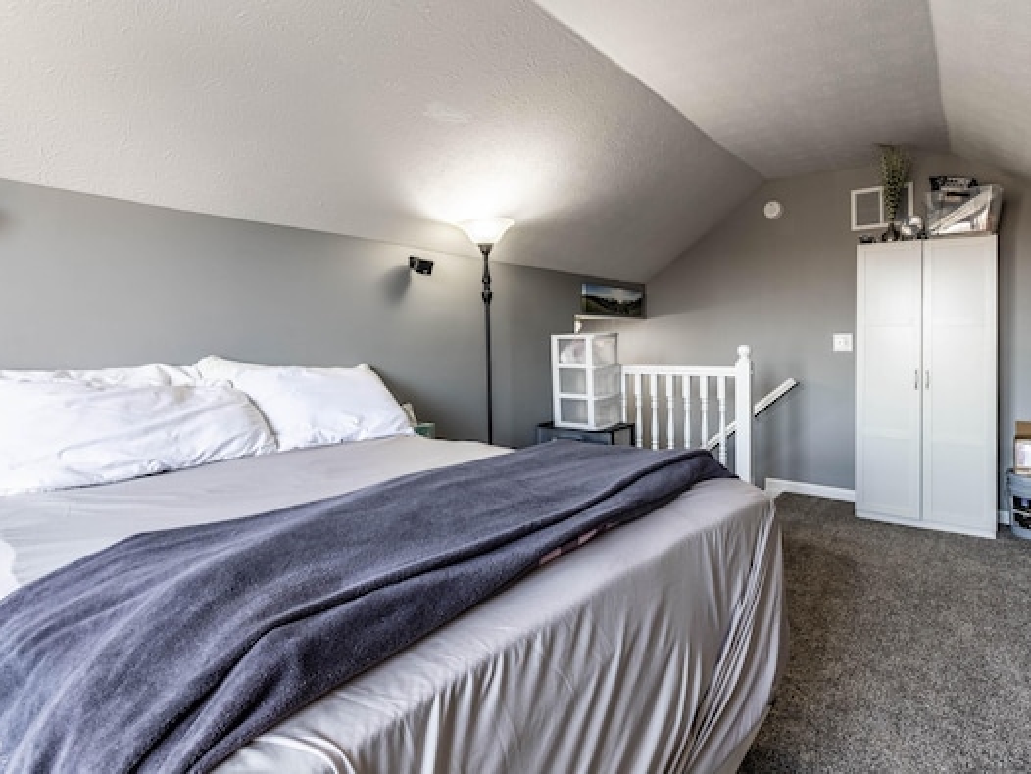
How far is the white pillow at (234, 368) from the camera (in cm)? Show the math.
Opposite edges: (192, 367), (270, 367)
Actual size ≈ 30.7 cm
Size in pixels = 270 − 192 = 78 px
Focal length ≈ 590 px
Distance = focal length × actual size ÷ size in pixels = 590 × 30.7 ÷ 78 = 232.2 cm
